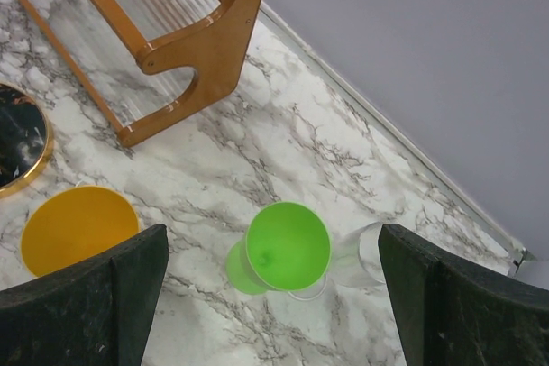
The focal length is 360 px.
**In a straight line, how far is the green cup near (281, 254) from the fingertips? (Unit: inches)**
10.7 in

